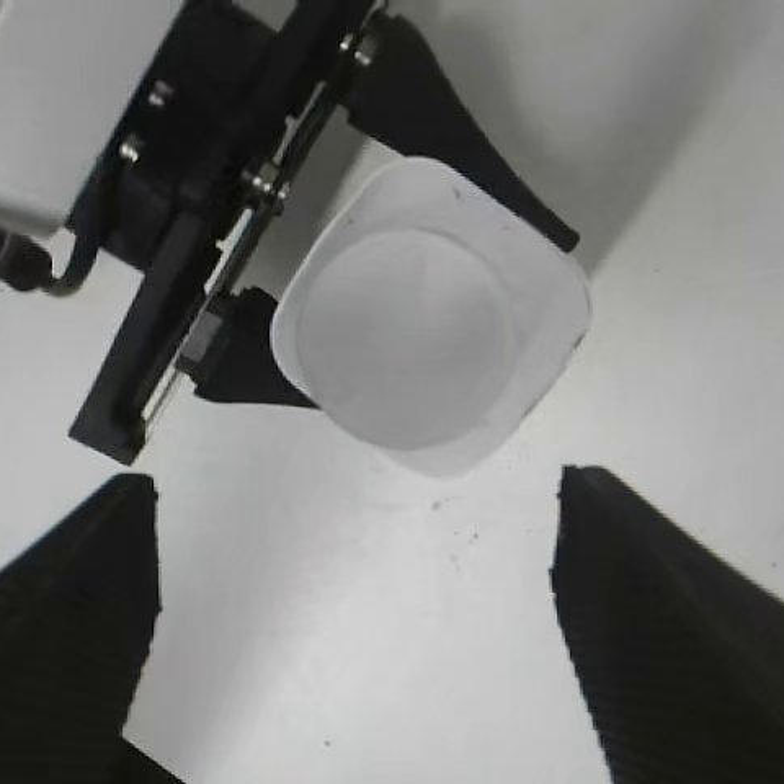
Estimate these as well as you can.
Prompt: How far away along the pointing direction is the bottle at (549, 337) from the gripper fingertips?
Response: 0.053 meters

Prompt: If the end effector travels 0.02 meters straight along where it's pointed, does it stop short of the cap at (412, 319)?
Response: yep

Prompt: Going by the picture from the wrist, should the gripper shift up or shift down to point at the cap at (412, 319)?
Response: up

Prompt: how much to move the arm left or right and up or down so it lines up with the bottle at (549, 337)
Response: 0.041 meters right; 0.009 meters up

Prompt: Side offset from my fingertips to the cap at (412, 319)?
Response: 0.011 meters right

